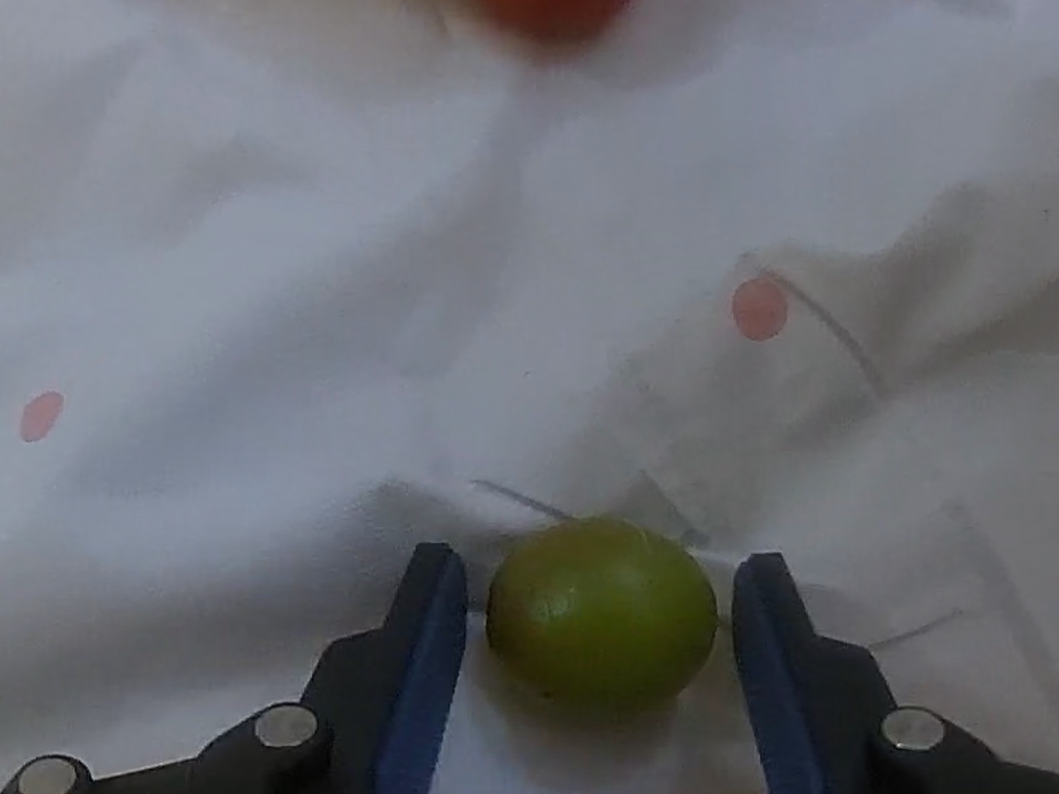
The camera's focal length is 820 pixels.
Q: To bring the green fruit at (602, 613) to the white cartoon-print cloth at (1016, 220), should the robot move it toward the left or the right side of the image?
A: right
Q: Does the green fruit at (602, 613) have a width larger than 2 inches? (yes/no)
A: No.
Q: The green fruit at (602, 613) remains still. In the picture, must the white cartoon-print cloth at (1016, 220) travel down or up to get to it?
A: down
